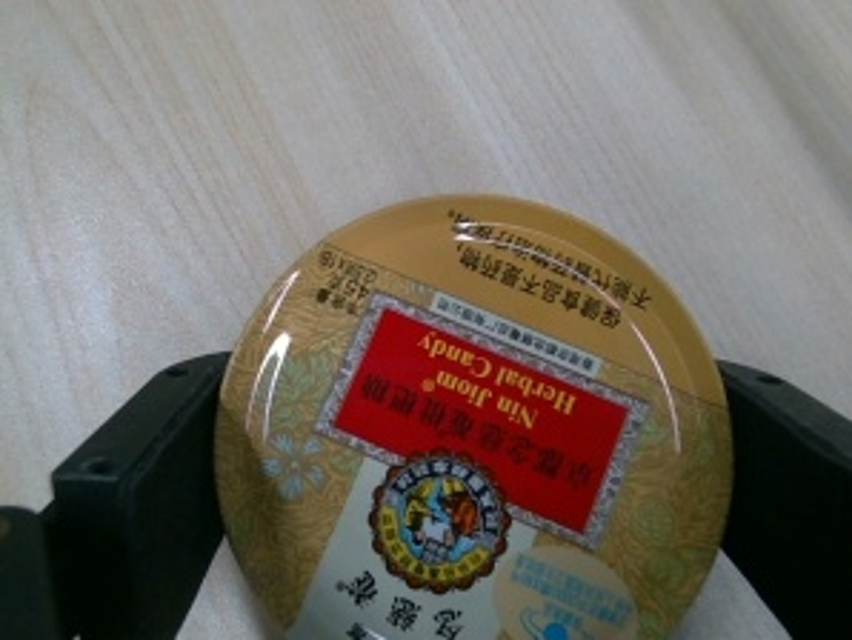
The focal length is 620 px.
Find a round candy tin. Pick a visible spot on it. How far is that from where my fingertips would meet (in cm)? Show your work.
Where the fingertips would meet: pixel (448, 378), depth: about 11.2 cm
Round candy tin: pixel (473, 450), depth: about 8.3 cm
Ahead = object depth - fingertip depth = 8.3 - 11.2 = -2.9 cm
Right of the fingertips: about 0.1 cm
Down from the fingertips: about 0.8 cm
Distance = sqrt(ahead^2 + right^2 + down^2) = sqrt((-2.9)^2 + 0.1^2 + 0.8^2) = 3.0 cm
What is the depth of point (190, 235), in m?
0.111
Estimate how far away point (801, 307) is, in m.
0.110
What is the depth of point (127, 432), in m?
0.069
